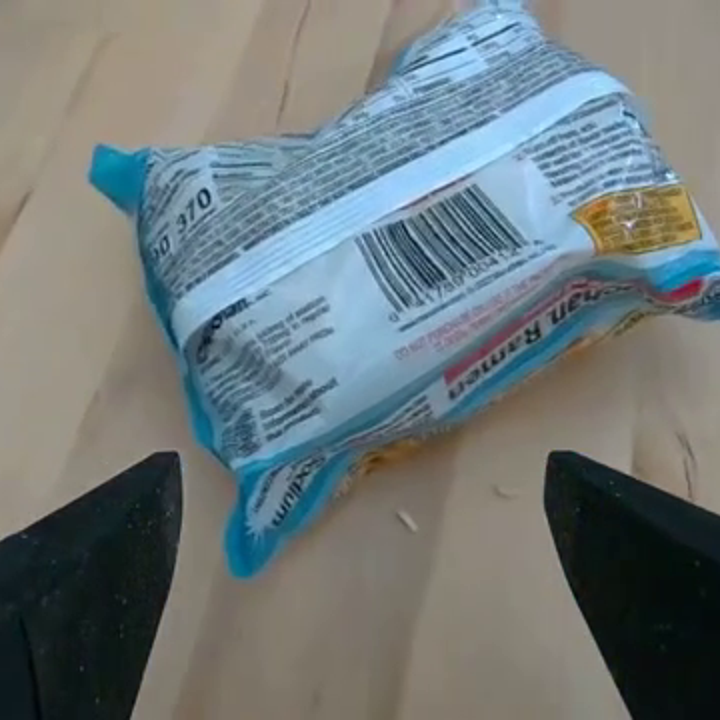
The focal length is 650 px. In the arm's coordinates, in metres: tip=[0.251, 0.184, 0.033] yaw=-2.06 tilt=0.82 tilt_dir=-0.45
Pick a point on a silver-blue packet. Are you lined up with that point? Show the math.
Silver-blue packet: pixel (417, 263)
Spot straight below the gripper: (365, 534)
Error right in the picture ≈ 0.010 m
Error up in the picture ≈ 0.046 m
Picture right, in the arm's axes = (cos(yaw), sin(yaw)) = (cos(-2.06), sin(-2.06)) = (-0.470, -0.883)
Picture up, in the arm's axes = (-sin(yaw), cos(yaw)) = (0.883, -0.470)
Move = error right × picture right + error up × picture up = 0.010 × (-0.470, -0.883) + 0.046 × (0.883, -0.470) = (0.036, -0.030) m
Goal = tip + move = (0.251, 0.184) + (0.036, -0.030) = (0.287, 0.154) m
Distance to move = √(0.036² + (-0.030)²) = 0.047 m
Lined up (within 0.02 m)? 0.047 ≥ 0.02, so no
